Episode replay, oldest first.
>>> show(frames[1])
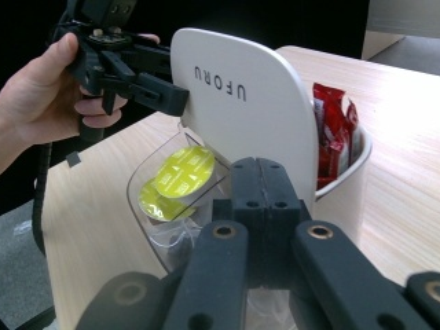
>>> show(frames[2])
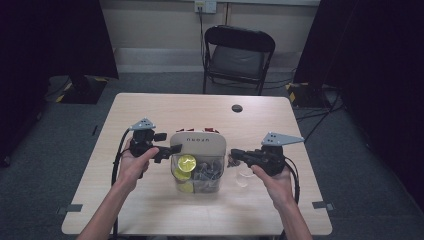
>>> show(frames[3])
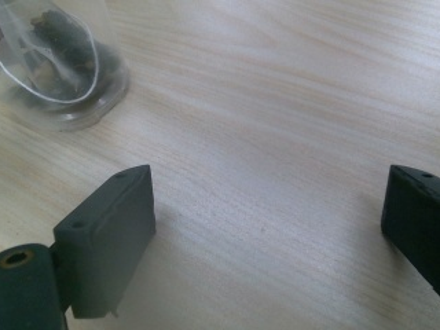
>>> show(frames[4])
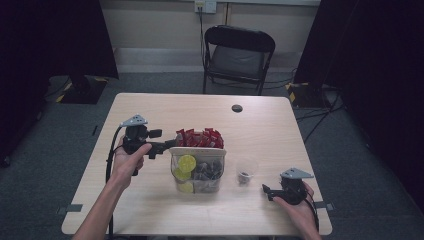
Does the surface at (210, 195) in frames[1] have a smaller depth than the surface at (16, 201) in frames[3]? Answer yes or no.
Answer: No
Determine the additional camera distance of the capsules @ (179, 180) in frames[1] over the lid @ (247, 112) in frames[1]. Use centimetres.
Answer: 6.8
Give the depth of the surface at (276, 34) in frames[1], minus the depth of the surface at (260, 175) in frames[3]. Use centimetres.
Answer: 120.1
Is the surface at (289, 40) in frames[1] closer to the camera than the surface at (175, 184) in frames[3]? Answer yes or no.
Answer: No
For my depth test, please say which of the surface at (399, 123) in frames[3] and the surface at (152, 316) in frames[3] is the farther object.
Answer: surface at (399, 123) in frames[3]
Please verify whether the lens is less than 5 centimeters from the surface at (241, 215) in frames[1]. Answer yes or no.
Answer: No
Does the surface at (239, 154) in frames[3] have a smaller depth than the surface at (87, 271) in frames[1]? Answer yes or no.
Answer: Yes
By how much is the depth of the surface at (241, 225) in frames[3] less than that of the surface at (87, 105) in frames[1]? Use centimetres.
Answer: 18.4
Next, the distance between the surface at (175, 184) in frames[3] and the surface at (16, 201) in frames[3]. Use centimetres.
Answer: 5.8
